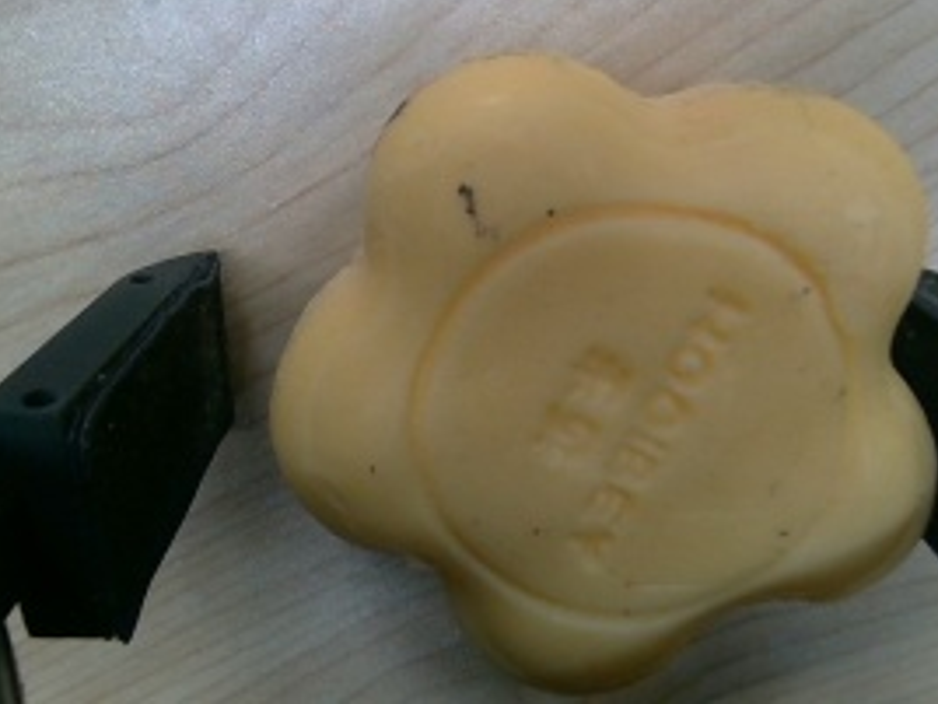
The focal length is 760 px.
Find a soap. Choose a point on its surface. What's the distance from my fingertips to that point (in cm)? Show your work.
Where the fingertips would meet: at (513, 334), depth ≈ 11.4 cm
Soap: at (600, 415), depth ≈ 5.9 cm
Ahead = object depth − fingertip depth = 5.9 − 11.4 = -5.5 cm
Right of the fingertips ≈ 0.2 cm
Down from the fingertips ≈ 0.3 cm
Total distance = √(ahead² + right² + down²) = √((-5.5)² + 0.2² + 0.3²) = 5.5 cm
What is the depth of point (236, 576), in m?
0.109
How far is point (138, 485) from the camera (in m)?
0.068
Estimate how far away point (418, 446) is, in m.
0.061
